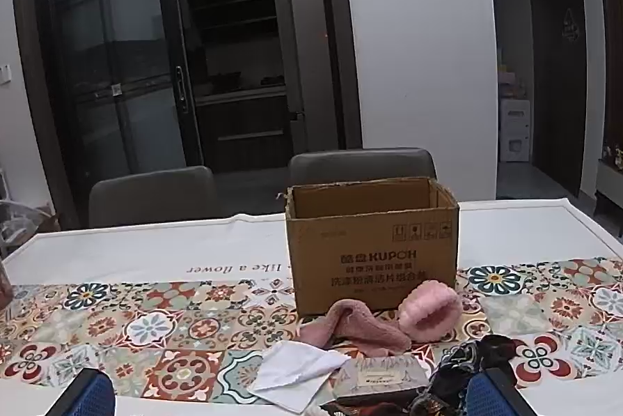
Suppose the robot's fingers can barely span the pink fluffy slipper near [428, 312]. Would they span the cardboard box near [358, 240]? Answer in JSON. Answer: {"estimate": "no"}
If this image were projected onto a see-through screen, is the pink fluffy slipper on the right or left for viewers on the projector's side? Answer in JSON. Answer: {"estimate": "right"}
